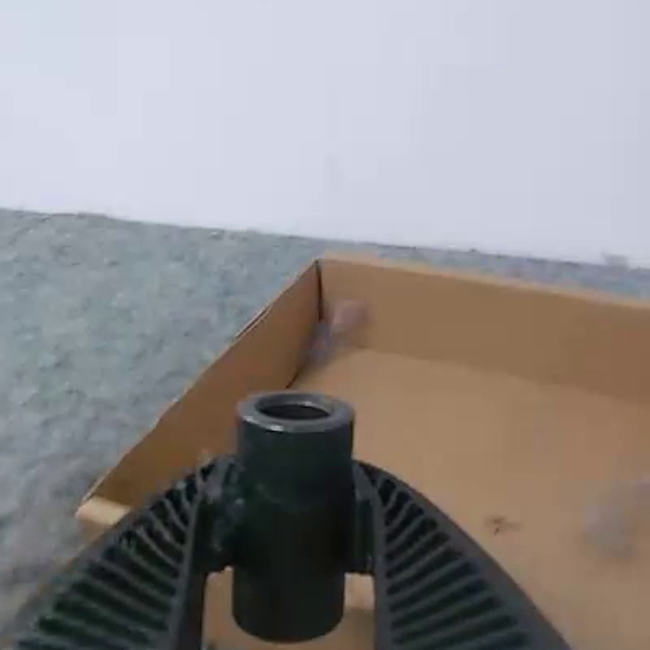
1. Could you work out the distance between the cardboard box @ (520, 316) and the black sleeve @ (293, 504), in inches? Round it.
Looks like 8 inches.
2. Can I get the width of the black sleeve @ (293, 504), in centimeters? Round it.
The black sleeve @ (293, 504): about 2 centimeters.
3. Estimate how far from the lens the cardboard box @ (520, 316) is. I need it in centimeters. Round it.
I'd say 28 centimeters.
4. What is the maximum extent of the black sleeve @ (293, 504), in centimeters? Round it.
Probably 4 centimeters.
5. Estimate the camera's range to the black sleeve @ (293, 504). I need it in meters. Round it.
Close to 0.11 meters.
